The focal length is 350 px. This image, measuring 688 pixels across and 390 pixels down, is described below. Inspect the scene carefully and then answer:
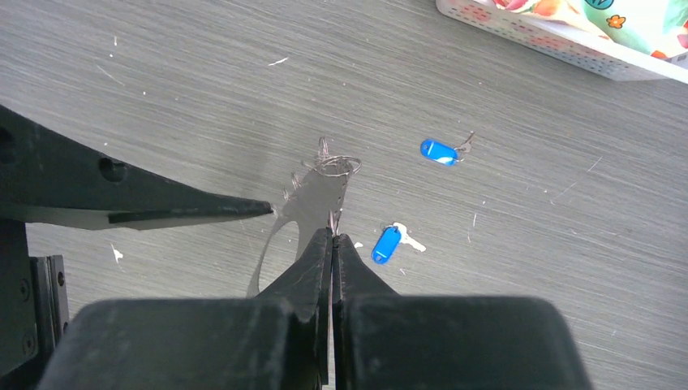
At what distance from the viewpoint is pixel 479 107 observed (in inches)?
17.77

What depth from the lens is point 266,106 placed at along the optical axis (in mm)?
421

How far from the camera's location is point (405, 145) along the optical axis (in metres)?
0.440

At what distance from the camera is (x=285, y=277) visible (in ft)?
0.311

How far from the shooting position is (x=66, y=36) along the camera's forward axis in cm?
39.6

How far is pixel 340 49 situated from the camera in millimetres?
432

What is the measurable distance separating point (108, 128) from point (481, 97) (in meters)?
0.456

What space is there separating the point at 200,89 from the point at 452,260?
37.2 centimetres

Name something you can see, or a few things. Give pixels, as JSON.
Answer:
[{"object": "thin silvery-grey wire keyring", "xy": [333, 166]}]

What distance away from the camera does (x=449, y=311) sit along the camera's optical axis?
3.4 centimetres

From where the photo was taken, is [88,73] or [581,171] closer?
[88,73]

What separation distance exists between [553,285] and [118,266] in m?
0.543

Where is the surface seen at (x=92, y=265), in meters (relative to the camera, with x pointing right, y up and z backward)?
(-0.283, -0.075, -0.398)

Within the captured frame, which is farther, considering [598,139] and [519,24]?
[598,139]

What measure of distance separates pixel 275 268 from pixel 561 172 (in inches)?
15.52

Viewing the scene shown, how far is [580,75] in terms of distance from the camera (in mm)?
468

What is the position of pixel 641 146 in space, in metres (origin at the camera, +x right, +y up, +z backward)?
(0.416, 0.073, -0.478)
